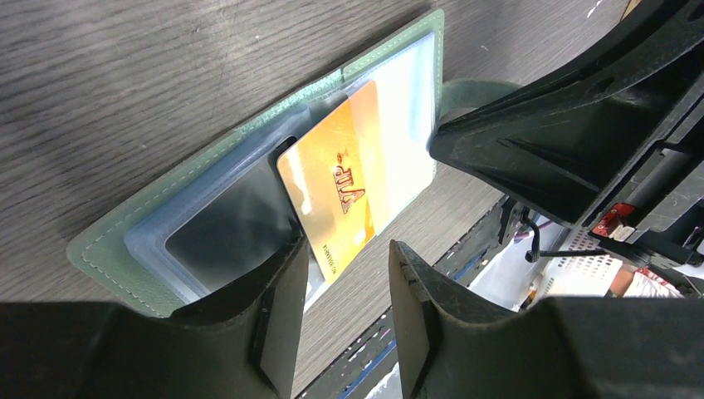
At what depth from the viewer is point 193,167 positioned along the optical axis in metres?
0.108

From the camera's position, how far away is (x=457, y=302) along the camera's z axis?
7.9 centimetres

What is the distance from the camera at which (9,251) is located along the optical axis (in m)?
0.089

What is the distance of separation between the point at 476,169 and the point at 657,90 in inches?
3.07

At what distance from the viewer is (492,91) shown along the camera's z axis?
0.192m

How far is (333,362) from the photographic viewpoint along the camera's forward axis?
0.265m

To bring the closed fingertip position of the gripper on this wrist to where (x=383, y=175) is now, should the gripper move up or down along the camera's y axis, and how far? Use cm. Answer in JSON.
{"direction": "up", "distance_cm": 3.0}

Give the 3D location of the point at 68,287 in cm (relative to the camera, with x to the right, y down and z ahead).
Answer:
(-8.3, 2.5, 10.4)

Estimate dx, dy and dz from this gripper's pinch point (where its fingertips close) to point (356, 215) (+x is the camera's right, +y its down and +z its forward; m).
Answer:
(0.005, -0.011, 0.020)

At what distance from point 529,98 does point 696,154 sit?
6.4cm

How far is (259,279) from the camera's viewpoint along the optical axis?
0.097 metres

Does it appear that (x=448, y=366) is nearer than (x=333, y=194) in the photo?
Yes

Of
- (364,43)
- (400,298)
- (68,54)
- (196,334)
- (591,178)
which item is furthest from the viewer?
(591,178)

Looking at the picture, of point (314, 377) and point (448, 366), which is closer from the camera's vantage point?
point (448, 366)

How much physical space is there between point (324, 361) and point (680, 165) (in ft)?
0.737

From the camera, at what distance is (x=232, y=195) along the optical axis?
0.372 ft

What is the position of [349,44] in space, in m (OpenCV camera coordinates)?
(-0.001, -0.058, 0.133)

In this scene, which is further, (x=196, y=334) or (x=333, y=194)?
(x=333, y=194)

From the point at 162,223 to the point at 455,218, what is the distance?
0.239 m

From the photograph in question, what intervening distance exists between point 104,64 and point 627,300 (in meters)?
0.108

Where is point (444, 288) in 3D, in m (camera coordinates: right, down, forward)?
(0.023, 0.022, 0.090)

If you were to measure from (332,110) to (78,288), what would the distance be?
99 millimetres

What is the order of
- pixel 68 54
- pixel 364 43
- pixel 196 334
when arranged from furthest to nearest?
1. pixel 364 43
2. pixel 68 54
3. pixel 196 334

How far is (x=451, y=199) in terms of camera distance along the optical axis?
0.886 ft

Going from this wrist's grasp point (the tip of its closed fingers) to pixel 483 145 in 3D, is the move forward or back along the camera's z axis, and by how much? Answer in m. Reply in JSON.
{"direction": "forward", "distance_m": 0.028}

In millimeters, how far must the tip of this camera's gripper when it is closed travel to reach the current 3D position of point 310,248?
15

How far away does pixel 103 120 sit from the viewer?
90mm
